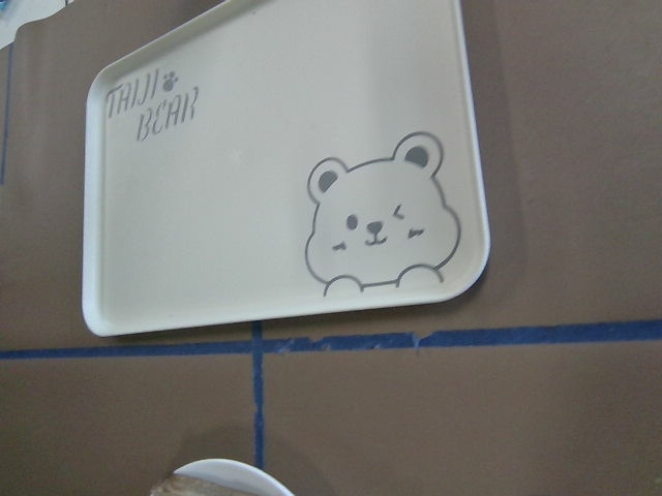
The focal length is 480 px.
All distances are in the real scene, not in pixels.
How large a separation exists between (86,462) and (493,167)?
444mm

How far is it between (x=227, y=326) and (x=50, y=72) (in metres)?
0.419

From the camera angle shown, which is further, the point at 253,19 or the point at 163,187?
the point at 163,187

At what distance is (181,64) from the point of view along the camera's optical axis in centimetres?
44.8

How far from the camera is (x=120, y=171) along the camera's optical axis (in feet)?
1.563

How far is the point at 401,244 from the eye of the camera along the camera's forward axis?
1.024 ft

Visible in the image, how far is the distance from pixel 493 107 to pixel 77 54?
485 millimetres

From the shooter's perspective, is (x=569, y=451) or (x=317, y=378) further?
(x=317, y=378)

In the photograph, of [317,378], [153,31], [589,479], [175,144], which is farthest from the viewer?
[153,31]

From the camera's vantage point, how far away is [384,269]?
0.316m

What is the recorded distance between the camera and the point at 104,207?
0.481 m

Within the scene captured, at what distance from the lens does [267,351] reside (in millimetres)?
358

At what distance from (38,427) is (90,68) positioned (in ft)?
1.274

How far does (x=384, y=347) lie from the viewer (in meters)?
0.311

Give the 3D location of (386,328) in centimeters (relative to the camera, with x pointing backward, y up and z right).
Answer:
(-31.2, -5.3, 3.5)

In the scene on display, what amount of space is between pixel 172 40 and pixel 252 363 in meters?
0.310

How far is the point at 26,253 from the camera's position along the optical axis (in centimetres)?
54.7

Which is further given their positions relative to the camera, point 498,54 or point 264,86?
point 264,86

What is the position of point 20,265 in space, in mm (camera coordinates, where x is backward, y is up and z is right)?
(-552, -22, -361)

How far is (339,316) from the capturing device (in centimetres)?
33.1

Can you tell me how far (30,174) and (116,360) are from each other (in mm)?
275

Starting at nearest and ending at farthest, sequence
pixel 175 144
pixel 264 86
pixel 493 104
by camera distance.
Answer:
pixel 493 104 → pixel 264 86 → pixel 175 144

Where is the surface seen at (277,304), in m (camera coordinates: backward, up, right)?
(-0.356, -0.043, -0.041)
